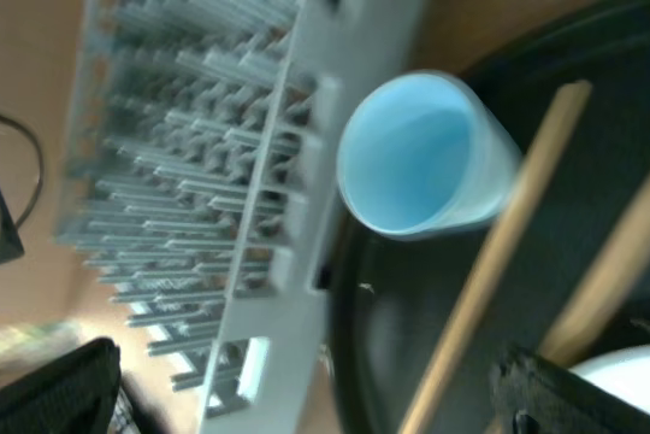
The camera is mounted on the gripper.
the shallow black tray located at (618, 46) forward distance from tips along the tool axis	14.4cm.
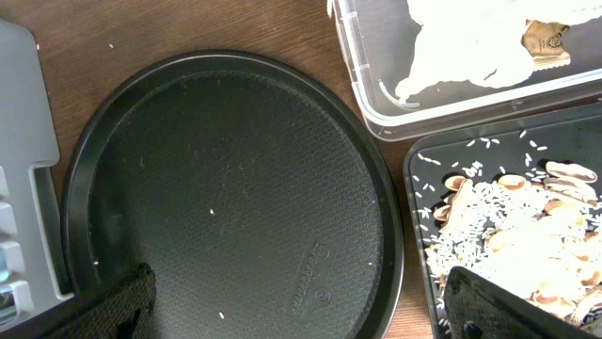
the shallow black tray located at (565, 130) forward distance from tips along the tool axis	15.6cm.
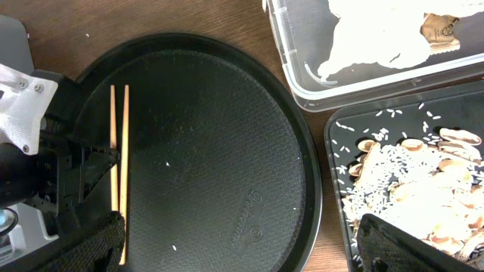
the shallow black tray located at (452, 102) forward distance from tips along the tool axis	15.5cm.
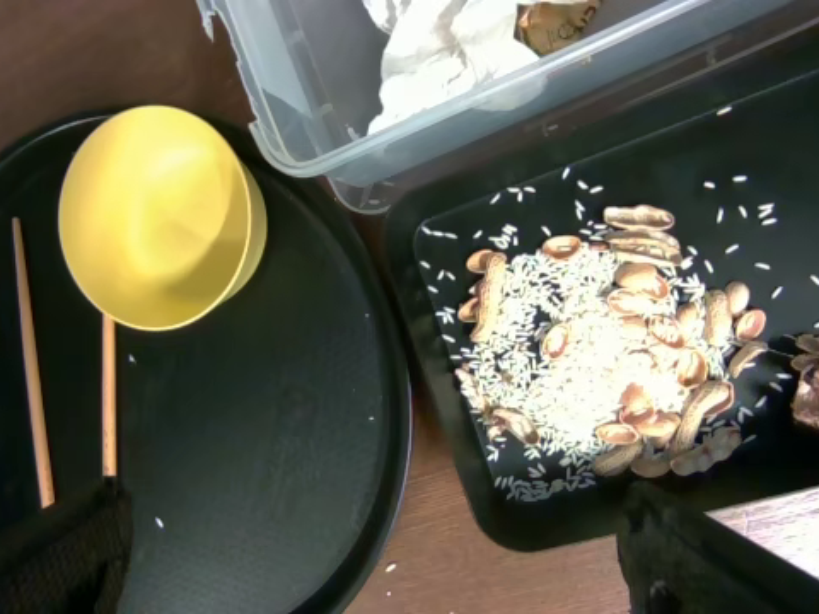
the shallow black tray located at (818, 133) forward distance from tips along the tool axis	20.3cm.
